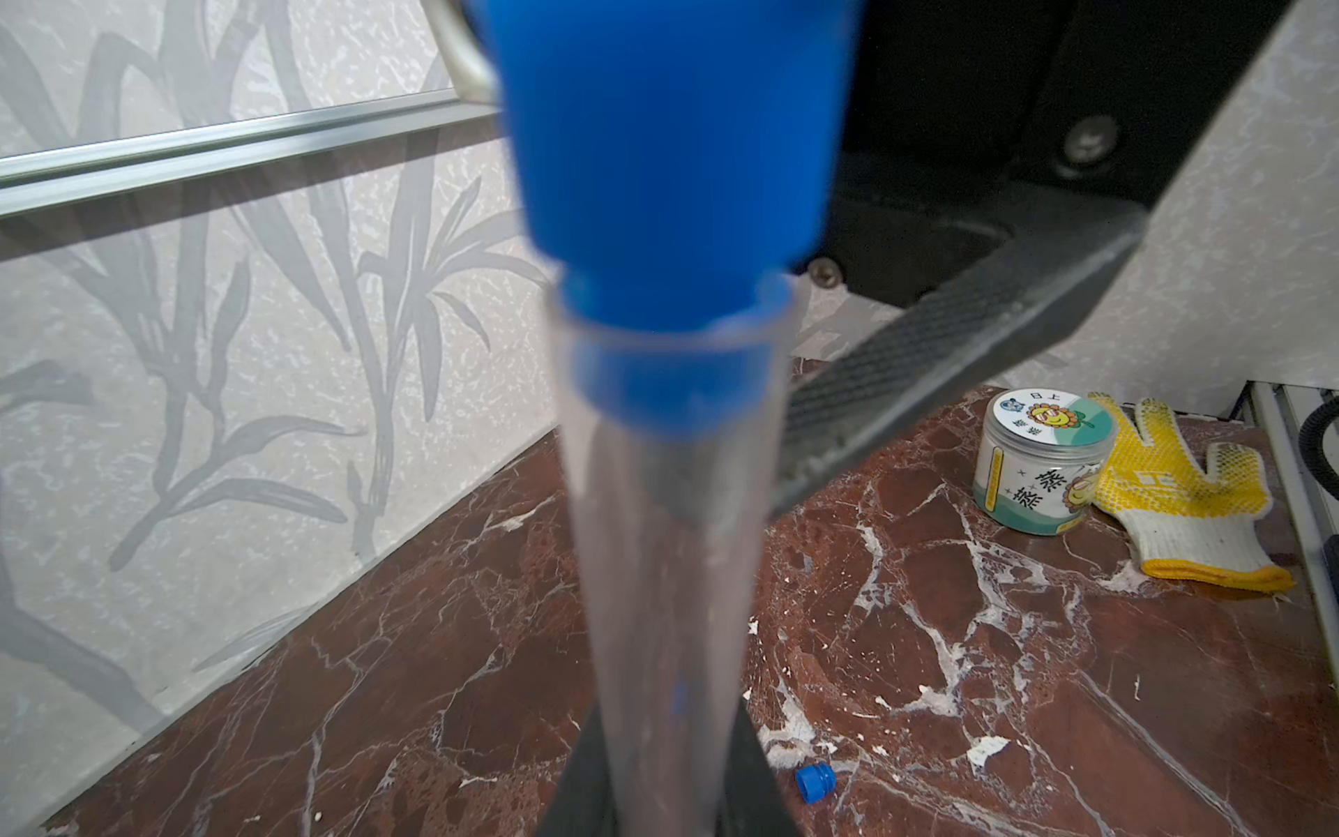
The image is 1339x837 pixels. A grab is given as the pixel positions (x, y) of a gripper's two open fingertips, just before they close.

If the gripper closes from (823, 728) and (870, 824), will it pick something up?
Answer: No

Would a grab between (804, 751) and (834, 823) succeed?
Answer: Yes

